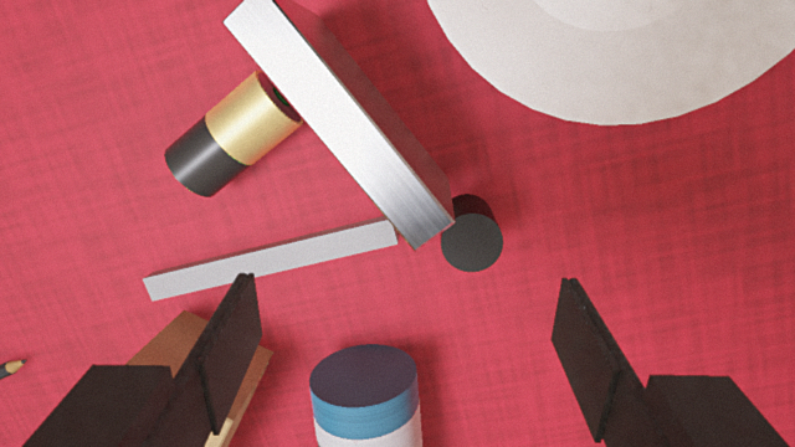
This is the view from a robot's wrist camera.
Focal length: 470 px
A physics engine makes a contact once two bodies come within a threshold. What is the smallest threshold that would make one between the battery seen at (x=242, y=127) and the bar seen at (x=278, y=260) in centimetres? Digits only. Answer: 3
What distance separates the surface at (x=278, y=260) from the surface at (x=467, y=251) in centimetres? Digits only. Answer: 8
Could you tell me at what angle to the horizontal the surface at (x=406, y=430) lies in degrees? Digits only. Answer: 54
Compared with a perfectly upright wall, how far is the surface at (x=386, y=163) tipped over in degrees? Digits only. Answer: 90
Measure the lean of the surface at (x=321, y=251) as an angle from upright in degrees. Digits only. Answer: 90
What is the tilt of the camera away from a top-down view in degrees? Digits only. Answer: 17
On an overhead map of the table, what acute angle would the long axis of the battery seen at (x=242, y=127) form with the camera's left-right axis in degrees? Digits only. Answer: 37
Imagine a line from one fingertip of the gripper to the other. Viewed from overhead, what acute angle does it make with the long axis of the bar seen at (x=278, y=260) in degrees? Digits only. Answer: 16
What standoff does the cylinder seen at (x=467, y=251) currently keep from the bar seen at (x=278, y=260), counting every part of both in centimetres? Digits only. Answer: 2
